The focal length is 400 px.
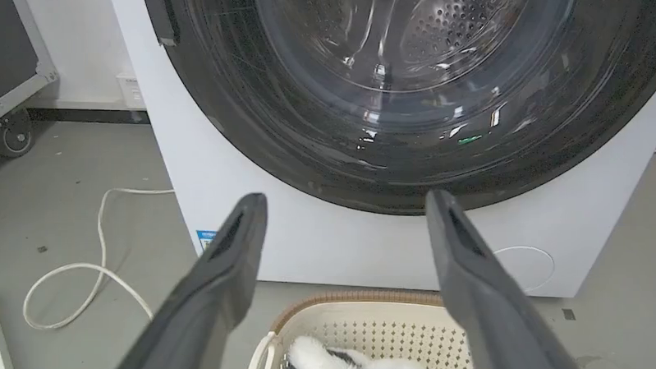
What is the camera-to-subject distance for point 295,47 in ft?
1.492

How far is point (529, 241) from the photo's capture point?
0.540 m

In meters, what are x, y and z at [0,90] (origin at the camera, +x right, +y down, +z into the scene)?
(-0.785, -0.225, 1.002)

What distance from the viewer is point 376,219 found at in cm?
54.8

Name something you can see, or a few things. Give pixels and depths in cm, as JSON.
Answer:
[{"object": "door", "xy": [410, 43], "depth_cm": 45.3}, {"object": "dark handle", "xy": [160, 11], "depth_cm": 39.0}]

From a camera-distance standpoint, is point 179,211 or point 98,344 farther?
point 179,211

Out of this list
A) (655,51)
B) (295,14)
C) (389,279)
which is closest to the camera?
(655,51)

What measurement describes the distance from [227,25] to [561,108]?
1.126 feet

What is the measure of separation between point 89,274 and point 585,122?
81.2 centimetres

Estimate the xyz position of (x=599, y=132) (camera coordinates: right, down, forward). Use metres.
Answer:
(0.276, -0.054, 0.383)

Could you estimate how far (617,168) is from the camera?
456 mm

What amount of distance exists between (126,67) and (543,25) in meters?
1.052

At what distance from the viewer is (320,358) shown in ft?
1.431

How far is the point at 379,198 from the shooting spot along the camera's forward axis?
0.471 m

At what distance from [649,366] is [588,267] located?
178 mm

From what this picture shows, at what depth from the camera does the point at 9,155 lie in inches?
42.71

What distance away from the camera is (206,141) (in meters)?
0.514

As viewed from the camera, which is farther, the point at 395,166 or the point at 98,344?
the point at 98,344
